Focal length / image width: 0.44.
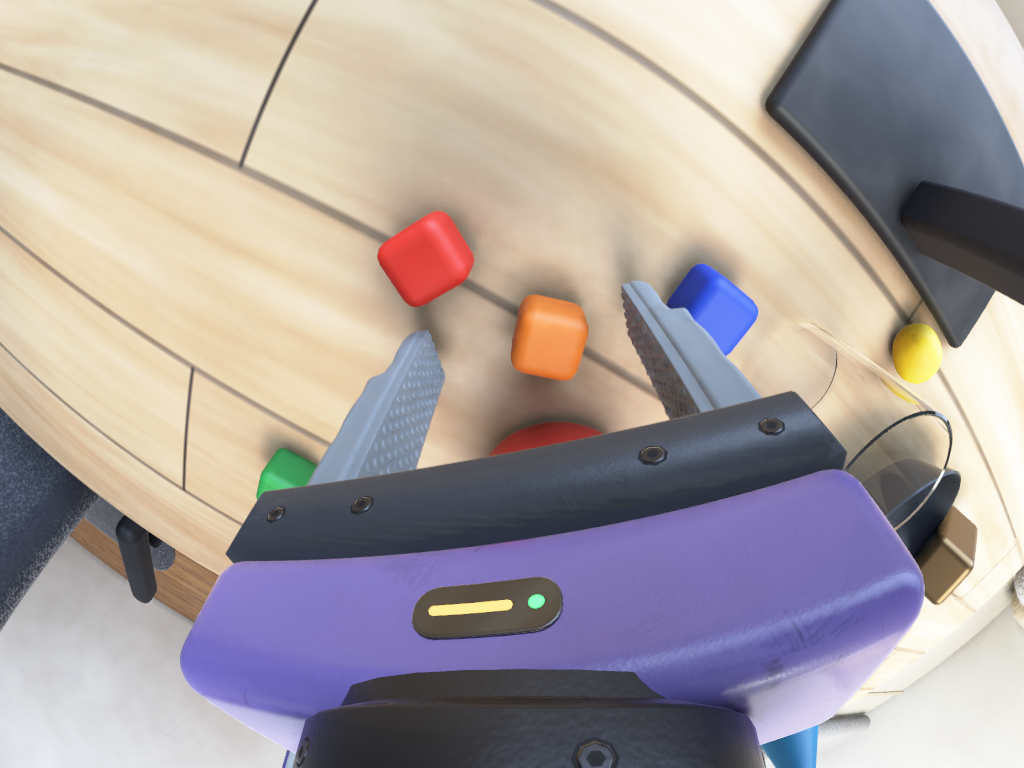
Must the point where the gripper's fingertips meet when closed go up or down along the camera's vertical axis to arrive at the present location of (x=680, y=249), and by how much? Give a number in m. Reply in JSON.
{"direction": "up", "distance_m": 0.036}

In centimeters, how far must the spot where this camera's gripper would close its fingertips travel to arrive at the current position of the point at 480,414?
5.7

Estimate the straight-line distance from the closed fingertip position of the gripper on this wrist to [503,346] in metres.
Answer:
0.02

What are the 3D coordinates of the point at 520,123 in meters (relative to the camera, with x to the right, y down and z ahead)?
(0.003, -0.102, 0.155)

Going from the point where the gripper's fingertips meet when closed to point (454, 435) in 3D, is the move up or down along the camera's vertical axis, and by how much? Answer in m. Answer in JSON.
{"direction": "down", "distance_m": 0.048}

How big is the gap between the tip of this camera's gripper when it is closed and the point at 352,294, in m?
0.08

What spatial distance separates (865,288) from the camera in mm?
177

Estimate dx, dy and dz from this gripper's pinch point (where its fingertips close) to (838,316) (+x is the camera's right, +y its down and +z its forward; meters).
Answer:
(0.160, -0.013, 0.001)

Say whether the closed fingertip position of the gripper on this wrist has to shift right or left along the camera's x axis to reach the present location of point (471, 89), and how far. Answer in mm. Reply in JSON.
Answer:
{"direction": "left", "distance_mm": 23}

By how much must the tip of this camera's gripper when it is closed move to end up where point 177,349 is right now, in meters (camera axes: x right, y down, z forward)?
(-0.201, 0.001, 0.025)

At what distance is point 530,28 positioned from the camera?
135mm

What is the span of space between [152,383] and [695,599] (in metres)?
0.31

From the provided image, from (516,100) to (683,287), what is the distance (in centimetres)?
10.2

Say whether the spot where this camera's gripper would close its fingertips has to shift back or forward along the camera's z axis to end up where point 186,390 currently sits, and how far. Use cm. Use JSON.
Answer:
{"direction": "forward", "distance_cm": 3.8}

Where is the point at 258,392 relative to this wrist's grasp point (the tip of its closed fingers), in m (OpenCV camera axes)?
(-0.147, 0.026, 0.036)

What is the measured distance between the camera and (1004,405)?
0.671 feet

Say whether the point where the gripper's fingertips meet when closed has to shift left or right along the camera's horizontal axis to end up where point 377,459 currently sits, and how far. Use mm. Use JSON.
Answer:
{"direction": "left", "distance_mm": 43}

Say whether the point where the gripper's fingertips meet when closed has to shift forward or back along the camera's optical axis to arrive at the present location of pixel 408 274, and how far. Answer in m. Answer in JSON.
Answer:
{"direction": "back", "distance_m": 0.026}

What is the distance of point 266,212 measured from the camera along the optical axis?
0.17 meters

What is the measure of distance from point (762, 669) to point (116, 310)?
0.32 m
